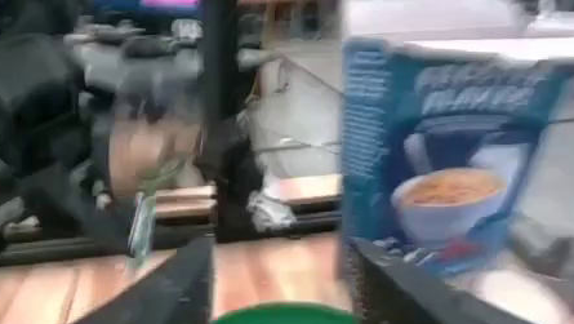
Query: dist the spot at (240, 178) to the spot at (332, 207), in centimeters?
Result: Approx. 22.7 centimeters.
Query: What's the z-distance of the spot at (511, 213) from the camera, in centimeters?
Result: Approx. 54.1 centimeters.
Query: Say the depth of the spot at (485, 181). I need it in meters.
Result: Approx. 0.514 meters.
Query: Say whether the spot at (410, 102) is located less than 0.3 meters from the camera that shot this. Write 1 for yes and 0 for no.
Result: 0
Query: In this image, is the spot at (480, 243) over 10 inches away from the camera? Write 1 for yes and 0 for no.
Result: 1
